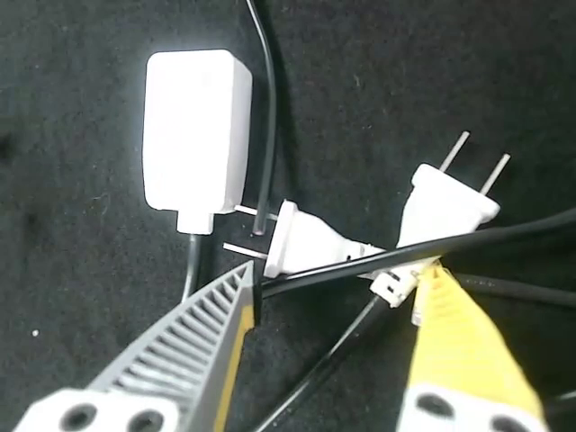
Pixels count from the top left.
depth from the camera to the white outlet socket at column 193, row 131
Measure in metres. Approximately 0.126 metres
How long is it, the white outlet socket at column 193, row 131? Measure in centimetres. Approximately 5.7 centimetres
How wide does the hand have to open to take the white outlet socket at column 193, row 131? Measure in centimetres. Approximately 3.3 centimetres
